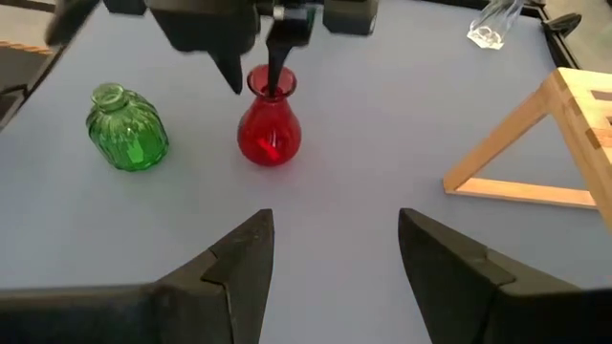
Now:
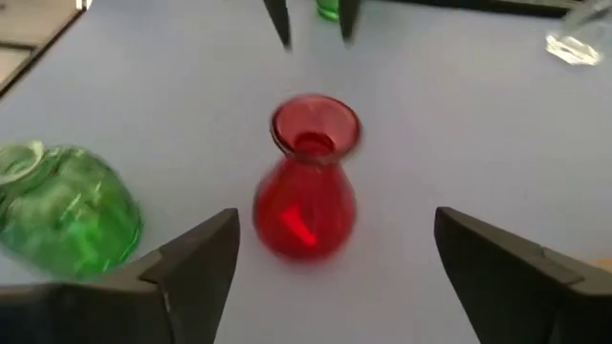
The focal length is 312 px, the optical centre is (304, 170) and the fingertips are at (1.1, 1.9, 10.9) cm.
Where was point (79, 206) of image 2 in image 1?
[138, 126]
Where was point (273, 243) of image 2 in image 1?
[250, 156]
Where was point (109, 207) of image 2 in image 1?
[152, 129]
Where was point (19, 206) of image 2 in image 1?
[108, 120]
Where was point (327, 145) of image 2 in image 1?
[278, 92]
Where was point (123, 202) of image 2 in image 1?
[160, 126]
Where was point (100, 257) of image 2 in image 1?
[146, 159]
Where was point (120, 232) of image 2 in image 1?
[156, 144]
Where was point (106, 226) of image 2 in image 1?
[150, 140]
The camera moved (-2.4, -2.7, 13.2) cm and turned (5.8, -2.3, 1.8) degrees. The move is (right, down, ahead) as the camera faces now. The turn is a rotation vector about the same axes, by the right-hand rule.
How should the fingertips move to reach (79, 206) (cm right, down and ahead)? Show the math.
Same point in image 1: (138, 126)
Lens distortion: small
With the camera's turn undone = (138, 126) rotated by (-5.8, 2.3, -1.8) degrees = (154, 163)
Parallax in x = 154 - 79 = 75 px
Pixels from centre = 154 - 304 = -150 px
Depth = (focal length * move right - pixels from centre * move ahead) / parallax = (312 * (-2.4) - (-150) * 13.2) / 75 = (-748.8 - (-1980)) / 75 = 1231.2 / 75 = 16.4 cm
Right of the camera: about -12.0 cm
Down from the camera: about 1.9 cm
Offset = (right, down, depth) - fingertips = (-12.0, 1.9, 16.4) - (1.1, 1.9, 10.9) = (-13.1, 0.0, 5.5) cm
Between the fingers? no
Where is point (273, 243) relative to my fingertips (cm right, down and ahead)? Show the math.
Same point in image 1: (250, 156)
Lens distortion: small
With the camera's turn undone = (250, 156) rotated by (-5.8, 2.3, -1.8) degrees = (263, 189)
Parallax in y = 189 - 243 = -54 px
Pixels from centre = 189 - 170 = 19 px
Depth = (focal length * move down - pixels from centre * move ahead) / parallax = (312 * (-2.7) - 19 * 13.2) / (-54) = (-842.4 - 250.8) / (-54) = -1093.2 / (-54) = 20.2 cm
Right of the camera = (x - centre x) * depth / focal length = (273 - 304) * 20.2 / 312 = -2.0 cm
Down from the camera = (y - centre y) * depth / focal length = (243 - 170) * 20.2 / 312 = 4.7 cm
Offset = (right, down, depth) - fingertips = (-2.0, 4.7, 20.2) - (1.1, 1.9, 10.9) = (-3.1, 2.8, 9.3) cm
Between the fingers? no
